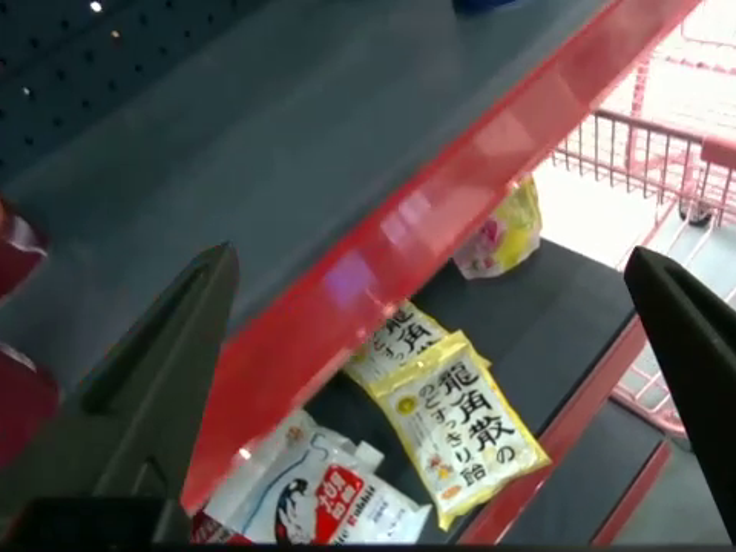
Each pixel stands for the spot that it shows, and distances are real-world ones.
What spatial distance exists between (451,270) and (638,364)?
545 millimetres

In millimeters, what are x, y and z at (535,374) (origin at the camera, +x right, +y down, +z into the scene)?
(201, 118, 588)

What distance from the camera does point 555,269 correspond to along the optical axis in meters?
0.673

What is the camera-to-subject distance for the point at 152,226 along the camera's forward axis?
0.276 metres

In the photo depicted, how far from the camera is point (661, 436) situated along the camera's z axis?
85.8 centimetres

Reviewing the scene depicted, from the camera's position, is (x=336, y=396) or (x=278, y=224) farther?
(x=336, y=396)

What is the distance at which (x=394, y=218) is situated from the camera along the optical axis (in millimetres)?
226

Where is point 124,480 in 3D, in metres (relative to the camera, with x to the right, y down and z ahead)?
(-0.035, 0.030, 0.075)

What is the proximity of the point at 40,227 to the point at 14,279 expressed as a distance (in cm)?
4.8

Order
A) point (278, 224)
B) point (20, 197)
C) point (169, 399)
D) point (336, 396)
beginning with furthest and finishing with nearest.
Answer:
point (336, 396) → point (20, 197) → point (278, 224) → point (169, 399)

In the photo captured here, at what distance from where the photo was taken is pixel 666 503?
864 millimetres

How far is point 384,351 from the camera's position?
0.656 metres

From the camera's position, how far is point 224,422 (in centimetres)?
20.8

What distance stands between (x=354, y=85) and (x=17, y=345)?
22.1 cm

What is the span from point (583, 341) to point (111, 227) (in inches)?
20.34

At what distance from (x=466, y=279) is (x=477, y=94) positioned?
1.597 feet

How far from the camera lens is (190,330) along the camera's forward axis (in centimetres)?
10.0

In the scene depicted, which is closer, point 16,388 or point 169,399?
point 169,399

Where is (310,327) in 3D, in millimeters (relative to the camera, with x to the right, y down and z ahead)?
(-24, 22, 217)

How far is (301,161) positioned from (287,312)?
8.9 centimetres

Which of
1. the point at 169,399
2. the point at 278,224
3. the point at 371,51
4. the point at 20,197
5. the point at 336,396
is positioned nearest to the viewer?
the point at 169,399

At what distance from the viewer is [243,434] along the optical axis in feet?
0.693

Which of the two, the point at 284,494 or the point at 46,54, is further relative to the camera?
the point at 284,494
